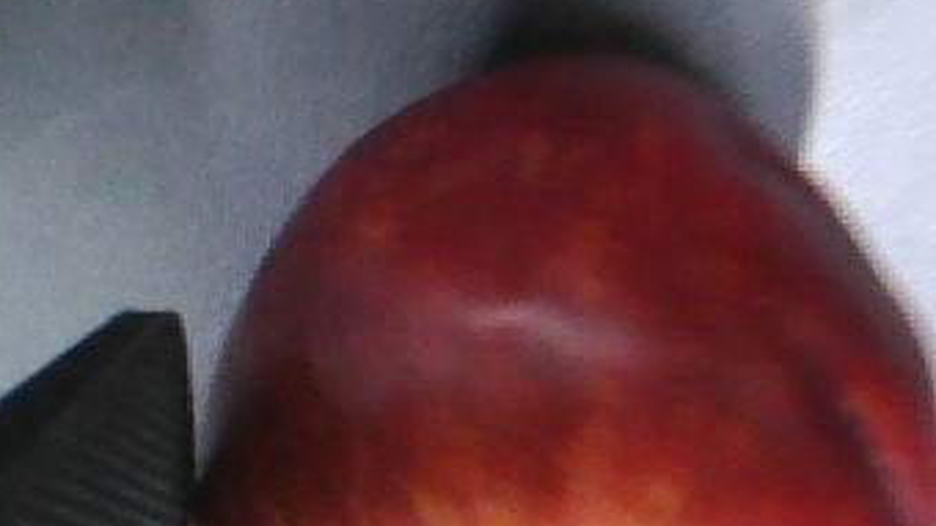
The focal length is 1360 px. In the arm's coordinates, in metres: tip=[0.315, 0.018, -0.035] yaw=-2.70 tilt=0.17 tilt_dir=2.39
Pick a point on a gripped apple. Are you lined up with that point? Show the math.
Gripped apple: at (568, 494)
Spot straight below the gripper: (631, 418)
Gap right in the picture ≈ -0.006 m
Gap up in the picture ≈ 0.005 m (measured in the arm's xy plane; from this camera angle, the point appears below the landing spot)
Picture right, in the arm's axes = (cos(yaw), sin(yaw)) = (cos(-2.70), sin(-2.70)) = (-0.904, -0.427)
Picture up, in the arm's axes = (-sin(yaw), cos(yaw)) = (0.427, -0.904)
Move = gap right * picture right + gap up * picture up = -0.006 * (-0.904, -0.427) + 0.005 * (0.427, -0.904) = (0.008, -0.002) m
New position = tip + move = (0.315, 0.018) + (0.008, -0.002) = (0.323, 0.016) m
Length of the move = sqrt(0.008^2 + (-0.002)^2) = 0.008 m
Lined up (within 0.02 m)? 0.008 < 0.02, so yes
